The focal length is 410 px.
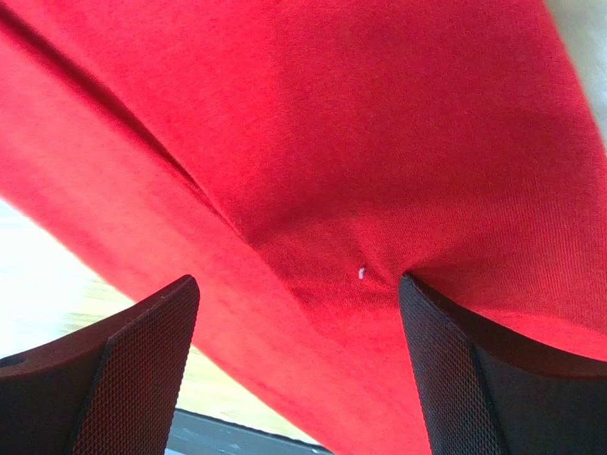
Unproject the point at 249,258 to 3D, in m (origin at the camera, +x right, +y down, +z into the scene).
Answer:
(-0.022, 0.013, 0.174)

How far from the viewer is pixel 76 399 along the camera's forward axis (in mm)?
75

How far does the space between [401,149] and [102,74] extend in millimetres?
98

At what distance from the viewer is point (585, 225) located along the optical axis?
0.107m

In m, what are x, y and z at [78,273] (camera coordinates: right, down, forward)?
(-0.136, 0.028, 0.251)

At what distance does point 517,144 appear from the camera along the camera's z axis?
0.328 ft

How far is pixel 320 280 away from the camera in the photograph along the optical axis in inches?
6.47

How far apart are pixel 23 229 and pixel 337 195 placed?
20.4 cm

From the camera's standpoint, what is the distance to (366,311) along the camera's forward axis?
0.546 ft

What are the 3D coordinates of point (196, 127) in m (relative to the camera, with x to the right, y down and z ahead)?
(-0.035, -0.033, 0.135)

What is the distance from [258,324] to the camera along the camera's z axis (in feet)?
0.691

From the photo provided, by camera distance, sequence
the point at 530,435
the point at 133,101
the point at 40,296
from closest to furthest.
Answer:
the point at 530,435 → the point at 133,101 → the point at 40,296

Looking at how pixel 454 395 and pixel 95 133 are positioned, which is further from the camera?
pixel 95 133

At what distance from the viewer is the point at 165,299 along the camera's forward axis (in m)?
0.119

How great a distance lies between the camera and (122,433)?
92 millimetres

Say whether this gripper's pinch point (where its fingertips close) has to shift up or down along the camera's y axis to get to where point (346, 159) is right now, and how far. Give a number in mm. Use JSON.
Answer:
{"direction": "up", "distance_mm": 41}

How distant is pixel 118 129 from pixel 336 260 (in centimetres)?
9.2

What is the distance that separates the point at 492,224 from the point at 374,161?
38 mm

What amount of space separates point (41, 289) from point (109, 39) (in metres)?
0.237

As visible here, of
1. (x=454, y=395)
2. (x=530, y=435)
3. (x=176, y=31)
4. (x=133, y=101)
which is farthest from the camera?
(x=133, y=101)

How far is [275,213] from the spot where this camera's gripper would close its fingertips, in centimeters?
2.7

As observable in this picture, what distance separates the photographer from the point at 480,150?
0.105 metres

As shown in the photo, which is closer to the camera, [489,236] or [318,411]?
[489,236]

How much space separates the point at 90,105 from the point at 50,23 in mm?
27

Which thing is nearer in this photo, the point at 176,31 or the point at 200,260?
the point at 176,31

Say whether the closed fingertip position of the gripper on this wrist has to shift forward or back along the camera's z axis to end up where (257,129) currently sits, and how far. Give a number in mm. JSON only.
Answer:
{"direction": "back", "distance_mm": 21}

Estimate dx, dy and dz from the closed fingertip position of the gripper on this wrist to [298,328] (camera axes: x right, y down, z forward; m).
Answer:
(0.000, 0.028, 0.048)
